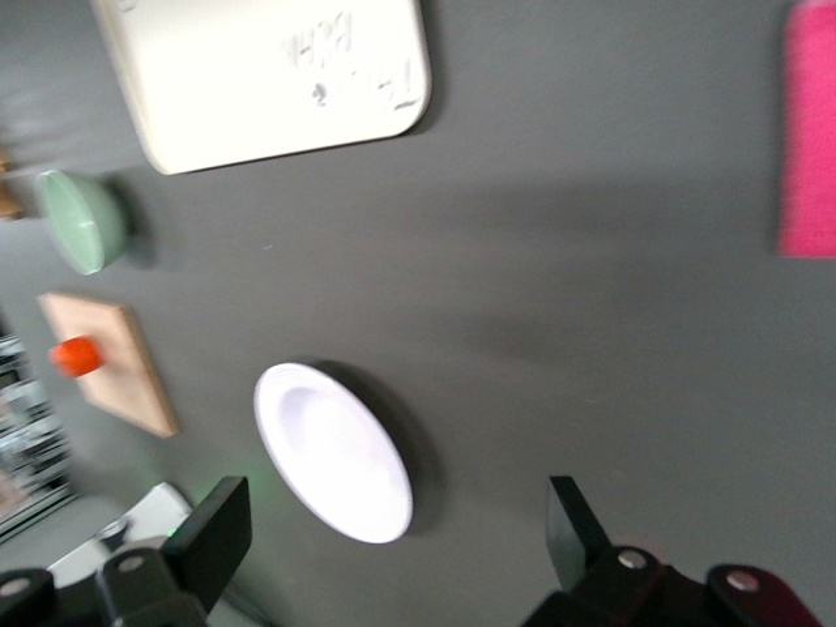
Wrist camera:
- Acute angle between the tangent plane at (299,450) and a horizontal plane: 34°
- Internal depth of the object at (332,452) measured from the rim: 3 centimeters
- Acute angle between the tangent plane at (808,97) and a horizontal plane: 11°
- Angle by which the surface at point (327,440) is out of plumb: 87°
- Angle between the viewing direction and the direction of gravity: 44°
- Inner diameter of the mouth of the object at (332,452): 20 centimeters
